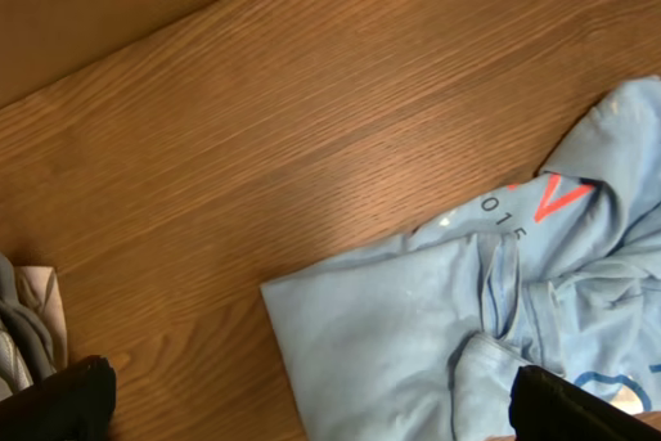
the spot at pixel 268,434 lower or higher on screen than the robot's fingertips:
lower
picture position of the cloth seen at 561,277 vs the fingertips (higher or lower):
higher
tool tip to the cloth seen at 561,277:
0.312m
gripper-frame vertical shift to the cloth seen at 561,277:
down by 0.107m
